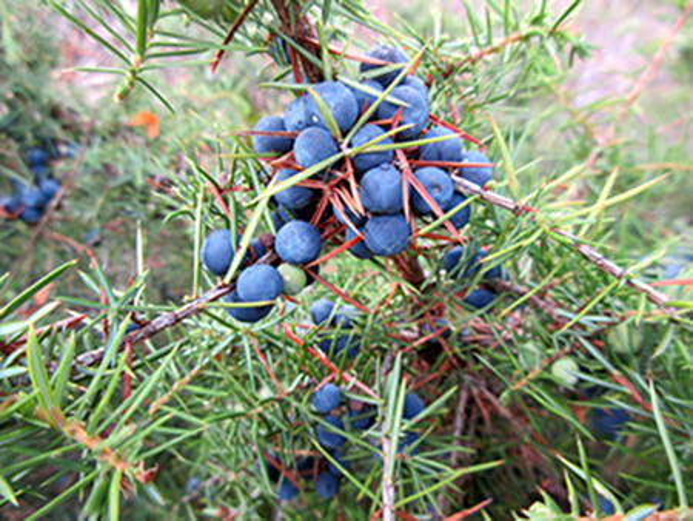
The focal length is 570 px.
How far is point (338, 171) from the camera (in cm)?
8.5
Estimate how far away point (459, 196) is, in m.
0.09
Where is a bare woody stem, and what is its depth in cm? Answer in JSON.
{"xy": [572, 242], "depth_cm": 9.3}
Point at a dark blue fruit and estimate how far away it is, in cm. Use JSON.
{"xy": [407, 111], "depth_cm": 8.4}
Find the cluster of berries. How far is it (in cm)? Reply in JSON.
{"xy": [368, 157], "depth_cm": 8.2}
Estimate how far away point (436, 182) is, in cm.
8.3
